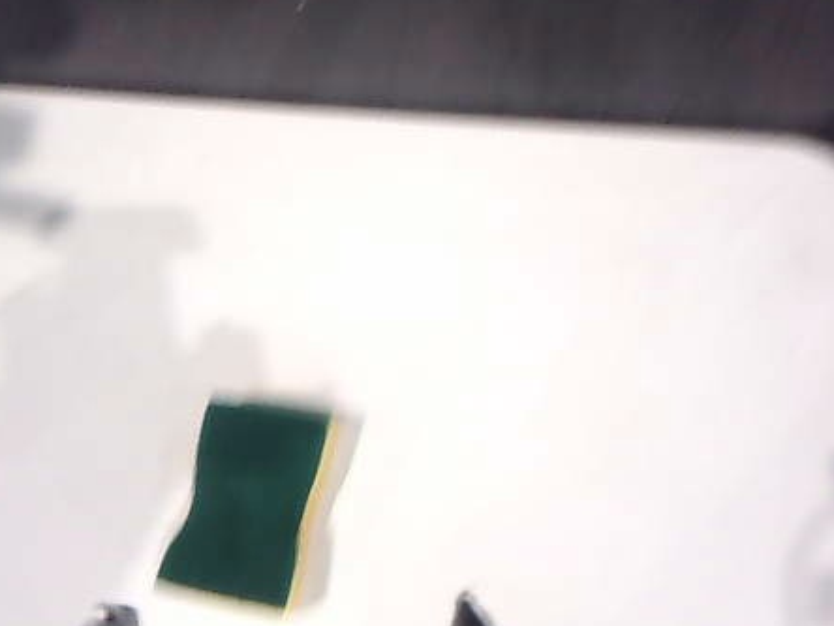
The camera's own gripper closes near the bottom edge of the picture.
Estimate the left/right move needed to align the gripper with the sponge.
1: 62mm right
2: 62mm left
2

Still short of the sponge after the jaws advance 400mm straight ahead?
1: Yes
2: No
2

